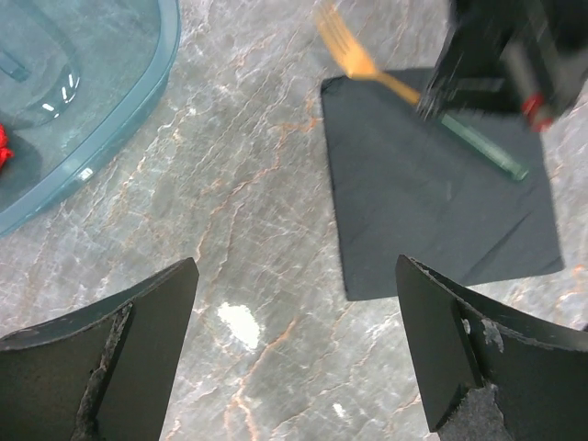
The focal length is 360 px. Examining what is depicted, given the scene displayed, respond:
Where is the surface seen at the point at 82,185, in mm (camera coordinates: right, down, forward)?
(-180, -30, 297)

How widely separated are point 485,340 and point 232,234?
0.800 feet

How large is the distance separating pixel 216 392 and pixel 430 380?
227mm

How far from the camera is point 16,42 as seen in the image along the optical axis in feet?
0.989

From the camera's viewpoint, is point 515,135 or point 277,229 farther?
point 515,135

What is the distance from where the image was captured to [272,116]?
31.4 centimetres

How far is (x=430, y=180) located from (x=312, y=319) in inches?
6.20

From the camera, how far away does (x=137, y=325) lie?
96 mm

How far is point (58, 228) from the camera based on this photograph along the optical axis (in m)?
0.292

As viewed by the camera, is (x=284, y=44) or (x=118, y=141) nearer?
(x=118, y=141)

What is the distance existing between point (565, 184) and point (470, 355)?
1.063ft

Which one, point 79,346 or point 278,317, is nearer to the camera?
point 79,346

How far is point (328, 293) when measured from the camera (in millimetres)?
303

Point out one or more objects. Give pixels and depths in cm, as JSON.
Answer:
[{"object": "napkin", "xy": [432, 211], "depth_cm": 31.3}, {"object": "fork", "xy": [354, 57], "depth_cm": 32.1}]

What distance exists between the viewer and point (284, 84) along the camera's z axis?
1.040ft

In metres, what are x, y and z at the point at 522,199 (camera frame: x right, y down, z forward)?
(0.201, -0.020, 0.321)

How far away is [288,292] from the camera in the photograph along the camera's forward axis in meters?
0.301

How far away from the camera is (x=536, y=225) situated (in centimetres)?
32.1
